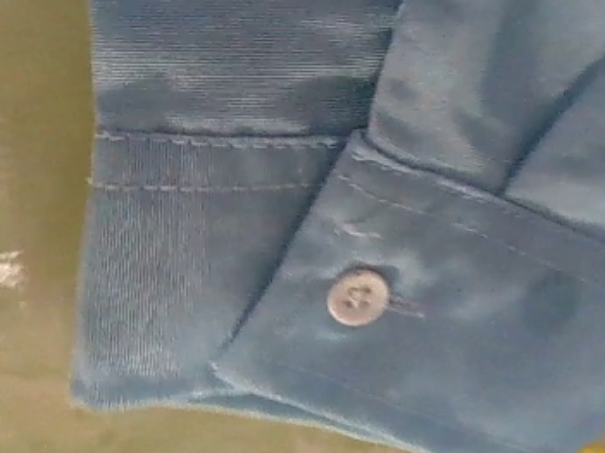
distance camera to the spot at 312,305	124 millimeters.
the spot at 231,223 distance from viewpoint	120 millimeters.
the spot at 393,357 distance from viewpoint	132 millimeters.
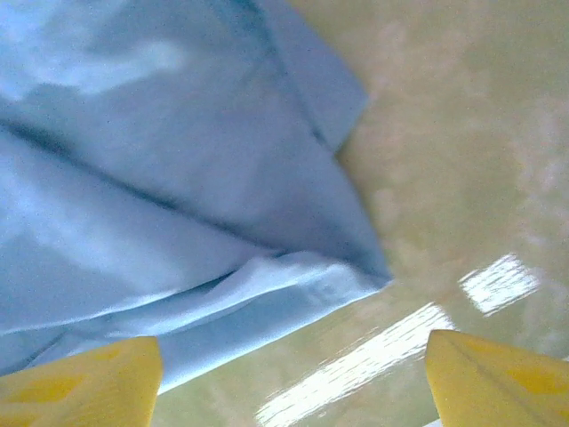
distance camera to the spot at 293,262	168 millimeters.
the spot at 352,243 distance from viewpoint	193 millimeters.
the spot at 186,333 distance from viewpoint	226 millimeters.
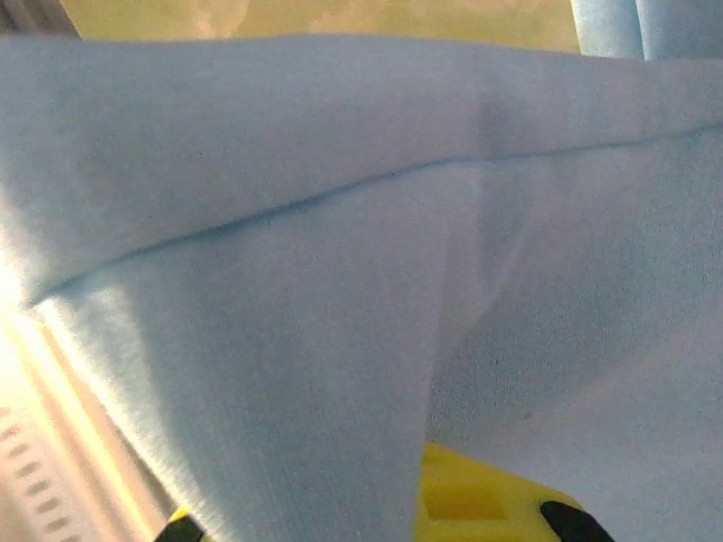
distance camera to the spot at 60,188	56 millimeters.
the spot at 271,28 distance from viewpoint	178 millimeters.
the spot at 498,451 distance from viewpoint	136 millimeters.
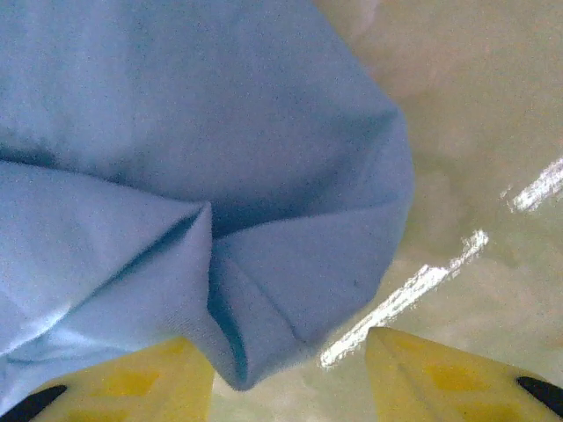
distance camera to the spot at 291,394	152 millimeters.
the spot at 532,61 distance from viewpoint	89 millimeters.
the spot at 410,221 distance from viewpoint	112 millimeters.
